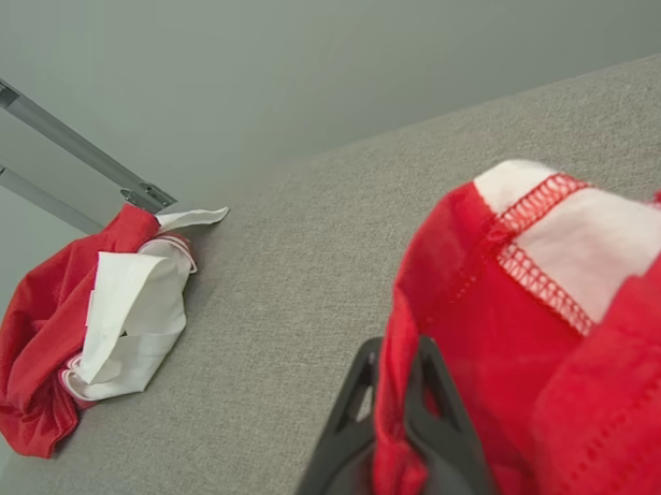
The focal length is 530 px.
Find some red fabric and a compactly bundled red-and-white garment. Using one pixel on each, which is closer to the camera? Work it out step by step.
Red fabric: at (31, 406), depth ≈ 36.4 cm
Compactly bundled red-and-white garment: at (94, 320), depth ≈ 31.8 cm
Depths: 31.8 < 36.4
Closer to the camera: compactly bundled red-and-white garment
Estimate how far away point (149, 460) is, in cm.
29.8
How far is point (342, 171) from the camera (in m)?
0.333
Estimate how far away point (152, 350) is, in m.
0.327
